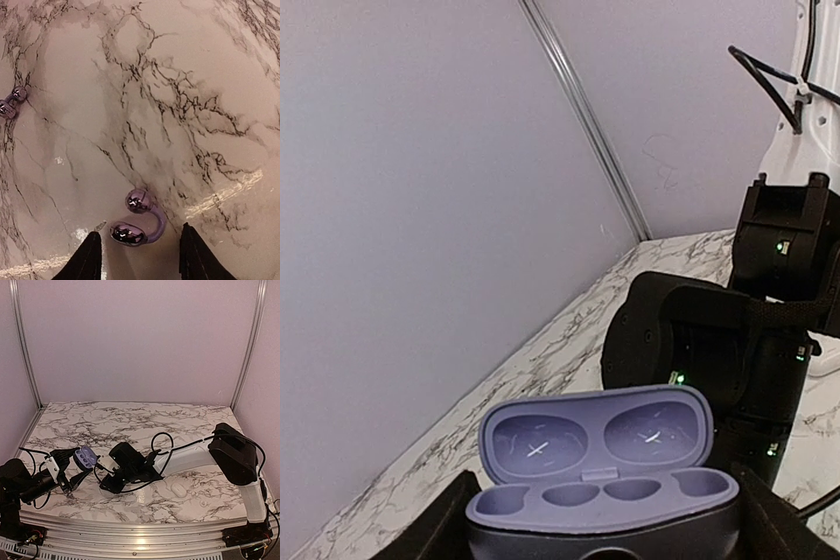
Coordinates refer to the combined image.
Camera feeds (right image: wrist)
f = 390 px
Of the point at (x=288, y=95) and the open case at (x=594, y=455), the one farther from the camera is the point at (x=288, y=95).
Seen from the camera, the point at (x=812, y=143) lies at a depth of 18.4 cm.
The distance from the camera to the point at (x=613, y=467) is 9.6 cm.
